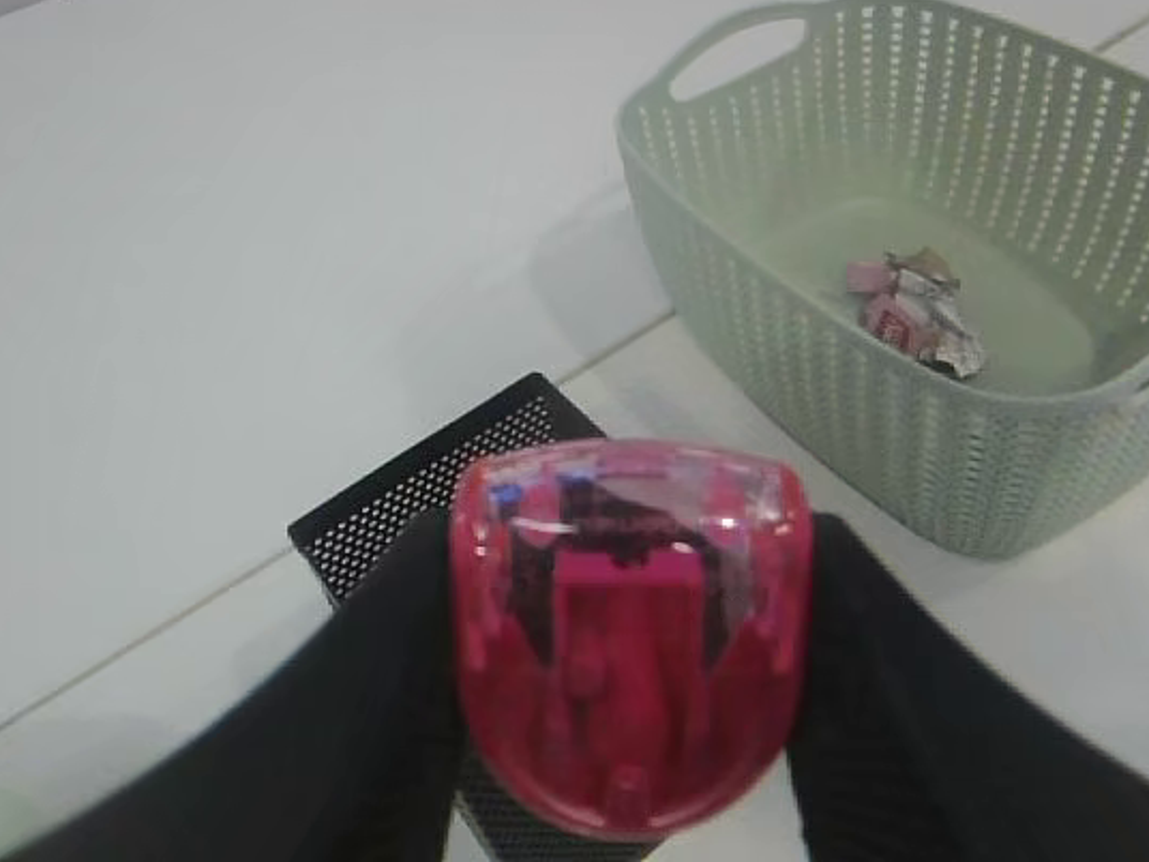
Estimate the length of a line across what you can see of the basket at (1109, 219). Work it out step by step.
Physical size: about 17.3 cm
Opposite edges: (791, 434), (1079, 50)
Size in the image = sqrt((1079 - 791)^2 + (434 - 50)^2) = 480 px
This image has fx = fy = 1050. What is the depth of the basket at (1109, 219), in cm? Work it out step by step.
Distance = focal length * physical size / size in the image = 1050 * 17.3 / 480 = 37.8 cm
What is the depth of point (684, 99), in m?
0.410
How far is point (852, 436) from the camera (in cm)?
32.1
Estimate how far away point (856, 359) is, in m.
0.291
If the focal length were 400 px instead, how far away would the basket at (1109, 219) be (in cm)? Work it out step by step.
Distance = focal length * physical size / size in the image = 400 * 17.3 / 480 = 14.4 cm
